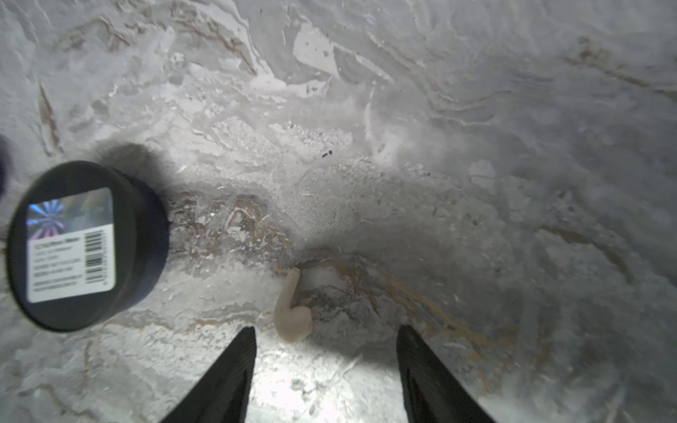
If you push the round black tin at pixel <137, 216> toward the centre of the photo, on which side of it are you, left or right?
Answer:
left
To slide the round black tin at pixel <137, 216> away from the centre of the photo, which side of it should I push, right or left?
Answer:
right
